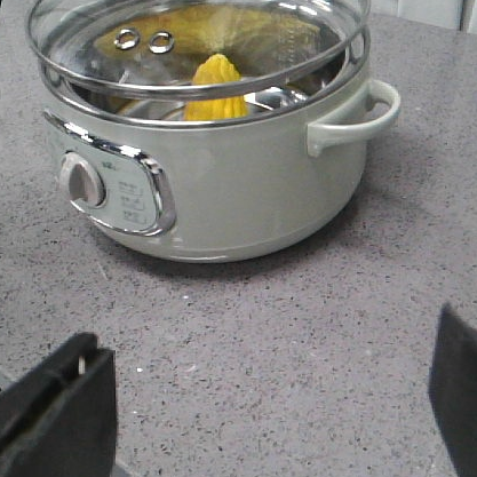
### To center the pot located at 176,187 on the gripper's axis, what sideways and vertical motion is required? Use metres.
In the tool frame, pointing the fingers straight at the pot located at 176,187 calls for a shift of 0.056 metres to the left and 0.036 metres down.

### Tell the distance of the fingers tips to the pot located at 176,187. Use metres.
roughly 0.246 metres

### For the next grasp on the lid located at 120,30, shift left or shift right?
Left, no doubt.

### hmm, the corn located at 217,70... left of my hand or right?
Left, judging by the image.

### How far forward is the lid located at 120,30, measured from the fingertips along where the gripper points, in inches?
Still 15.1 inches.

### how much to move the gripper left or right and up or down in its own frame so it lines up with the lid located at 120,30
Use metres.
You'd move 0.117 metres to the left and 0.050 metres up.

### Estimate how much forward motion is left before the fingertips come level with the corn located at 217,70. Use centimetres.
Roughly 37.0 centimetres ahead of the tips.

